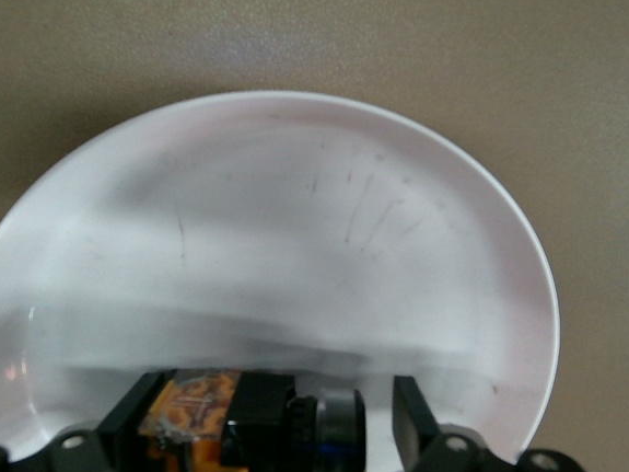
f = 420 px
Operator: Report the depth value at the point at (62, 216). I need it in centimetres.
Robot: 11.9
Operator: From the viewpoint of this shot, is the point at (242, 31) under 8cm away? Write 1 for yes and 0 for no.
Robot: 0
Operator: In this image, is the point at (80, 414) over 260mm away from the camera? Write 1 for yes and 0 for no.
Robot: 0
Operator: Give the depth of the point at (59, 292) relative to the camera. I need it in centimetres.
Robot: 13.3
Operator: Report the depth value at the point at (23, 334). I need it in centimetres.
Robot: 13.2
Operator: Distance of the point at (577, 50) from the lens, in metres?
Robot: 0.132
